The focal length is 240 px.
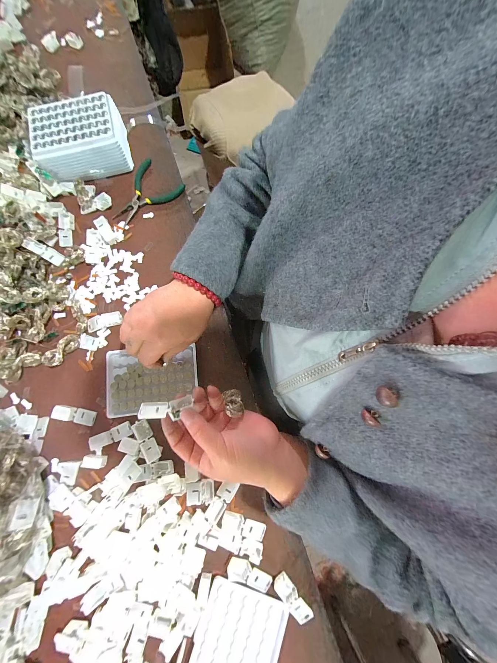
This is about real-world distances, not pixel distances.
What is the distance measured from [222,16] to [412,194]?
1967mm

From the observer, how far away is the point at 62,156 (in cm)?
37.1

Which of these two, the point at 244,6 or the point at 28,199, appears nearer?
the point at 28,199

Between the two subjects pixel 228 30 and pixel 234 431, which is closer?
pixel 234 431

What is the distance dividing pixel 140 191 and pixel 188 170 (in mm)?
1162

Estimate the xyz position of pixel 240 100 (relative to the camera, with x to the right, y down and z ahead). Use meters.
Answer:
(-0.028, -0.816, 0.845)

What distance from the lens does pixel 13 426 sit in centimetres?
33.2

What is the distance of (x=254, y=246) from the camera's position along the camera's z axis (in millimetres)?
253

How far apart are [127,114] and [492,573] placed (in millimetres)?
702

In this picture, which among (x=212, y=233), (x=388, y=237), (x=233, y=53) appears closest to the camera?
(x=388, y=237)

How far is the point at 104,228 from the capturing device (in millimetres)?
397

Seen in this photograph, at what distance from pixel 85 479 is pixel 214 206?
0.397m

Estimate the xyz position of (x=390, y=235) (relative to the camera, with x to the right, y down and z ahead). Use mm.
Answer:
(90, -60, 152)

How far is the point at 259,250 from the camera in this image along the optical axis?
24.9 cm

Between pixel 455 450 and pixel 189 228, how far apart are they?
1.368 ft

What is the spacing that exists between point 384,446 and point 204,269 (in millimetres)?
233

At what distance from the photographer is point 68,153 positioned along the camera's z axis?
1.212 feet

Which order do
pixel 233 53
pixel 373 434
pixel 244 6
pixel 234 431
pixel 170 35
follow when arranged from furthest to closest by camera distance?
pixel 233 53 > pixel 244 6 > pixel 170 35 > pixel 234 431 > pixel 373 434

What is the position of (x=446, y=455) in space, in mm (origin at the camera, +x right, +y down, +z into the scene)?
(123, 77, 149)

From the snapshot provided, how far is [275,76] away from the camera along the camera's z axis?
162.2 centimetres

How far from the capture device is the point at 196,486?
31.8 cm

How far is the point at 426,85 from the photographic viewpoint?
12.4 centimetres

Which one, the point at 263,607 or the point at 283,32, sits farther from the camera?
the point at 283,32
